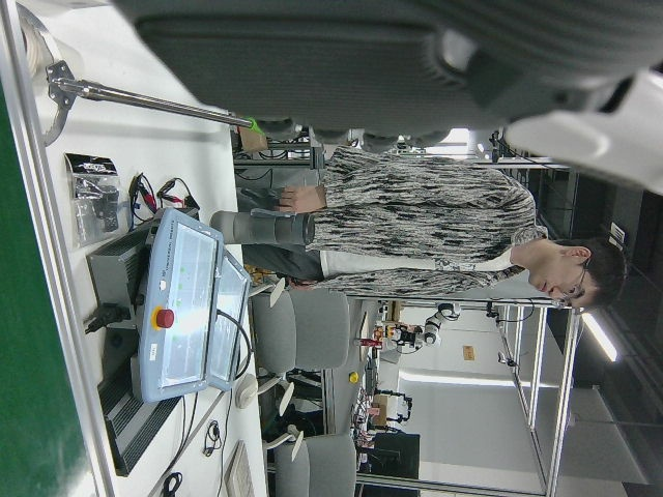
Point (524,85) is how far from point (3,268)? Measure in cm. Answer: 27 cm
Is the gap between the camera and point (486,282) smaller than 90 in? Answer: yes
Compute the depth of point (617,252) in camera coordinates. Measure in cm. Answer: 127 cm
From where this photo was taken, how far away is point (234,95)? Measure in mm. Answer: 97 mm
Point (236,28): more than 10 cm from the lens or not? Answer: no
